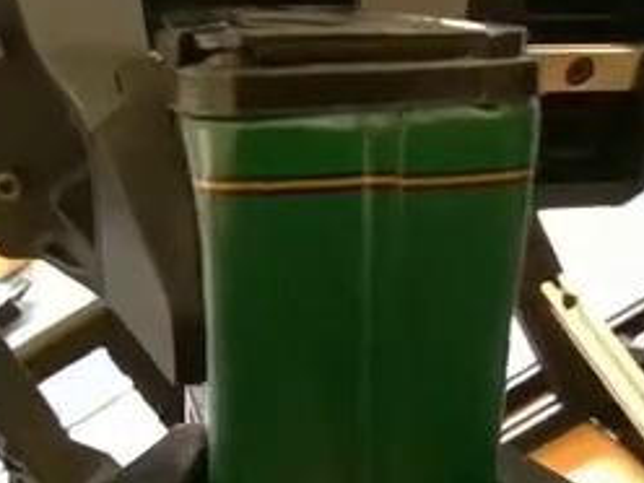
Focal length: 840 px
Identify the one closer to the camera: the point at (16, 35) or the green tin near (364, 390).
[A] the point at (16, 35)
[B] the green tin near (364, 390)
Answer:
[B] the green tin near (364, 390)
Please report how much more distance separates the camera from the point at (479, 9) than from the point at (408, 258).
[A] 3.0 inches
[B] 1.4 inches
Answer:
[A] 3.0 inches
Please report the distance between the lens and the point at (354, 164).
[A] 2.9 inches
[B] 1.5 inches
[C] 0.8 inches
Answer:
[A] 2.9 inches
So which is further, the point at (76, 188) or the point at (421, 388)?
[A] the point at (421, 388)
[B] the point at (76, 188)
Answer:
[B] the point at (76, 188)
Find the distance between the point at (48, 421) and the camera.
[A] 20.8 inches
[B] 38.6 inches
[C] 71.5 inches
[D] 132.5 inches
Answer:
[A] 20.8 inches
